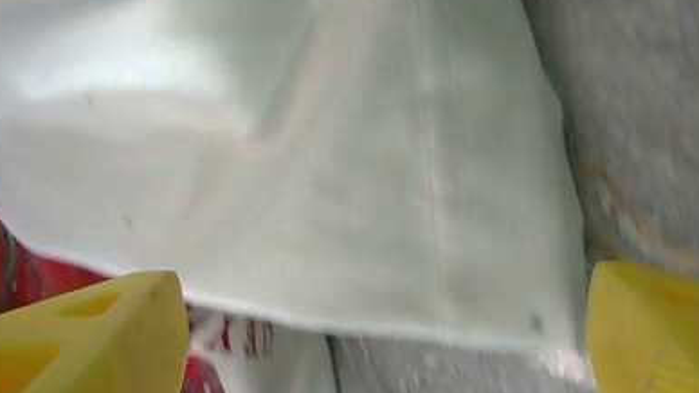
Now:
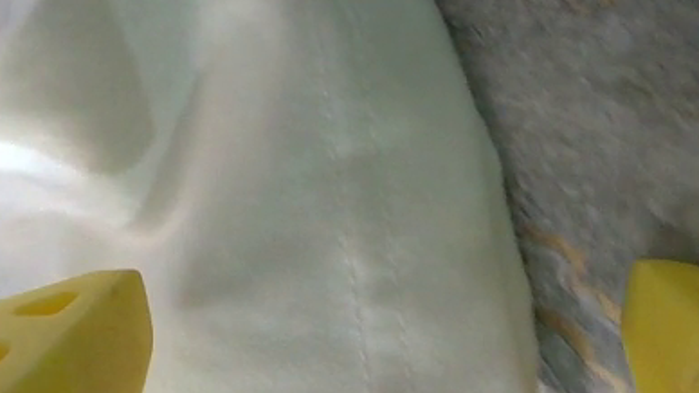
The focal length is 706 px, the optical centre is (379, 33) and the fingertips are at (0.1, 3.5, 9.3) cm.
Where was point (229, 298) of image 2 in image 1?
[329, 199]
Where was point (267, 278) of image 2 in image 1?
[361, 185]
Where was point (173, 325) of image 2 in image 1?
[283, 218]
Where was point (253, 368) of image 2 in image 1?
[346, 259]
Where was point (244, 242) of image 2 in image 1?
[343, 154]
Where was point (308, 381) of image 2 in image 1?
[390, 273]
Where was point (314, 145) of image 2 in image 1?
[405, 78]
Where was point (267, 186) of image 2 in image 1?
[365, 108]
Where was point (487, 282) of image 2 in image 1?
[542, 199]
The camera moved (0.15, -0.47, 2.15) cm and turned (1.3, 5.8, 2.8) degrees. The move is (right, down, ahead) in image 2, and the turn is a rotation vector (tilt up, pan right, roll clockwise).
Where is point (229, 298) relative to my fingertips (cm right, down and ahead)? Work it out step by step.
In image 1: (329, 199)
Lens distortion: small
Without the rotation = (329, 199) rotated by (-1.3, -5.8, -2.8) degrees = (265, 222)
Shift in y = 222 - 298 = -76 px
Pixels from centre = 222 - 33 = 189 px
Depth = (focal length · move down - pixels from centre · move ahead) / shift = (706 · (-0.47) - 189 · 2.15) / (-76) = (-331.82 - 406.35) / (-76) = -738.17 / (-76) = 9.7 cm
Right of the camera = (x - centre x) · depth / focal length = (229 - 379) · 9.7 / 706 = -2.1 cm
Down from the camera = (y - centre y) · depth / focal length = (298 - 33) · 9.7 / 706 = 3.6 cm
From the fingertips = (right, down, depth) - fingertips = (-2.1, 3.6, 9.7) - (0.1, 3.5, 9.3) = (-2.2, 0.1, 0.4) cm
Would closing now pinch that exact spot? maybe
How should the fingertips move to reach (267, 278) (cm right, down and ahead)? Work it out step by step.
In image 1: (361, 185)
Lens distortion: small
Without the rotation = (361, 185) rotated by (-1.3, -5.8, -2.8) degrees = (297, 205)
Shift in y = 205 - 278 = -73 px
Pixels from centre = 205 - 33 = 172 px
Depth = (focal length · move down - pixels from centre · move ahead) / shift = (706 · (-0.47) - 172 · 2.15) / (-73) = (-331.82 - 369.8) / (-73) = -701.62 / (-73) = 9.6 cm
Right of the camera = (x - centre x) · depth / focal length = (267 - 379) · 9.6 / 706 = -1.5 cm
Down from the camera = (y - centre y) · depth / focal length = (278 - 33) · 9.6 / 706 = 3.3 cm
From the fingertips = (right, down, depth) - fingertips = (-1.5, 3.3, 9.6) - (0.1, 3.5, 9.3) = (-1.6, -0.2, 0.3) cm
Would closing now pinch that exact spot? yes
